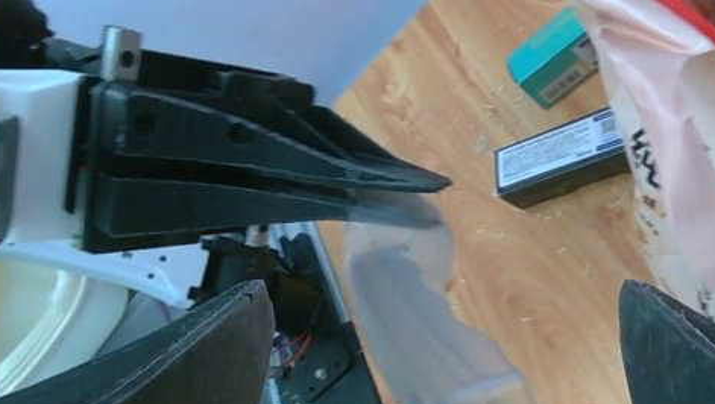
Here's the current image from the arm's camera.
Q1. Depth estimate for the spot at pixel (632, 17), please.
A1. 20.5 cm, roughly.

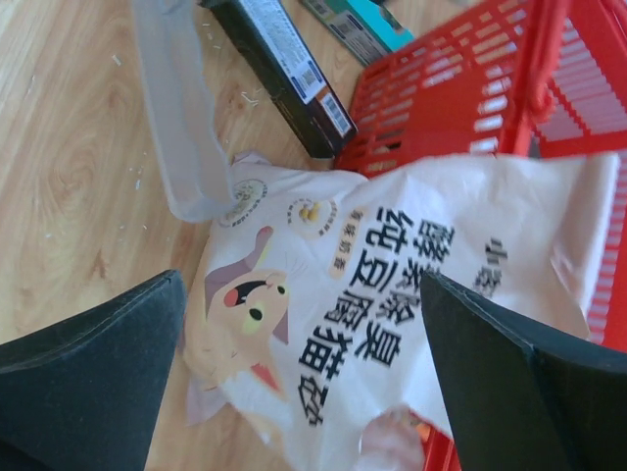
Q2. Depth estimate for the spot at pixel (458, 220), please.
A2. 26.9 cm, roughly.

